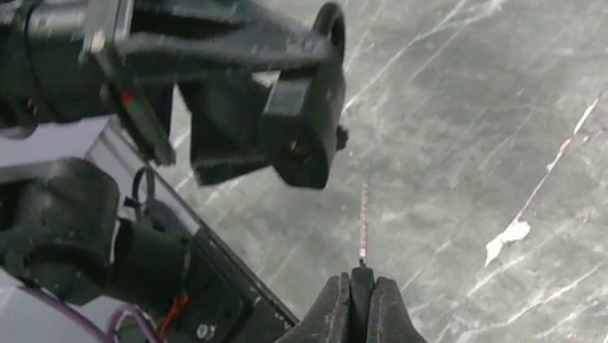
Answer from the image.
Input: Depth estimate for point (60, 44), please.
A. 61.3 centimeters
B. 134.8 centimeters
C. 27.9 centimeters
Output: C
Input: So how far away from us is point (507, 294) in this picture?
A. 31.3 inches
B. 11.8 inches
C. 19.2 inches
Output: B
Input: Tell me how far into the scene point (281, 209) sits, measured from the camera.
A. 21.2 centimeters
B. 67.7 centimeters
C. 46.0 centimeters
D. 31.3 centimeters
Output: C
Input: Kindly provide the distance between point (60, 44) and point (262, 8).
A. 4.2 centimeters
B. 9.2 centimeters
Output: B
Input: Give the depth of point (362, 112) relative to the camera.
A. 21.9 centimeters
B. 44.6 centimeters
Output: B
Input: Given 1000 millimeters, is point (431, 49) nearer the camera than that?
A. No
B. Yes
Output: B
